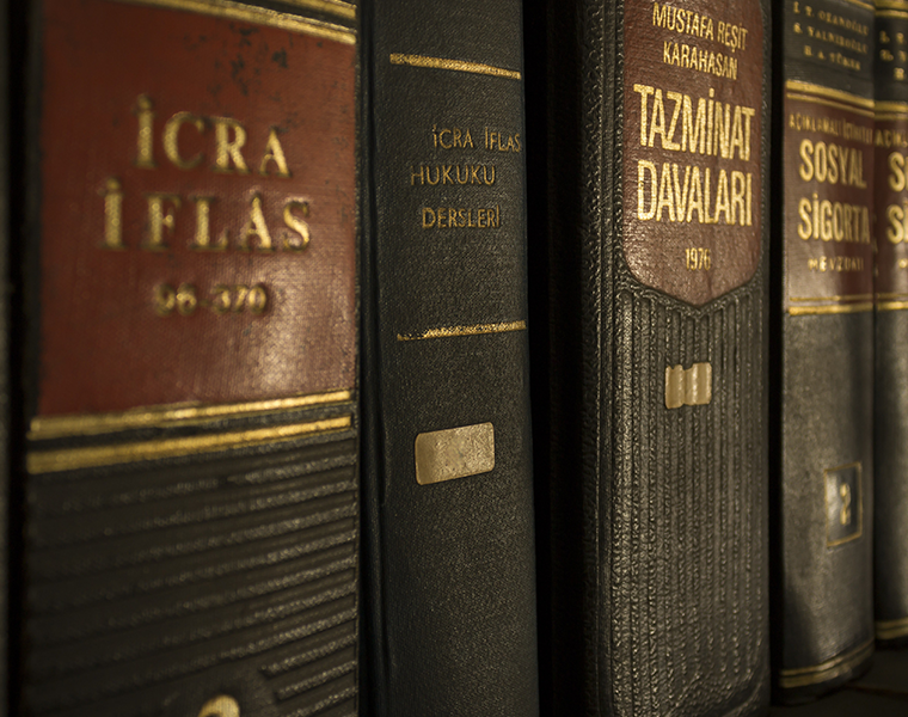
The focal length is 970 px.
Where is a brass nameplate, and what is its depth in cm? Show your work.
Location: (454, 453)
Edge pixels: (416, 465), (494, 441)
Span in pixels = sqrt((494 - 416)^2 + (465 - 441)^2) = 82 px
Real span: about 1.5 cm
Depth = focal length * real span / span in pixels = 970 * 1.5 / 82 = 17.7 cm
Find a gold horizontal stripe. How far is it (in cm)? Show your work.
Location: (176, 447)
Edge pixels: (25, 464), (350, 423)
Span in pixels = sqrt((350 - 25)^2 + (464 - 423)^2) = 328 px
Real span: about 4.6 cm
Depth = focal length * real span / span in pixels = 970 * 4.6 / 328 = 13.6 cm
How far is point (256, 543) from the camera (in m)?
0.146
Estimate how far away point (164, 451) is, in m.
0.137
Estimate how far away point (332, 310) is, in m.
0.154
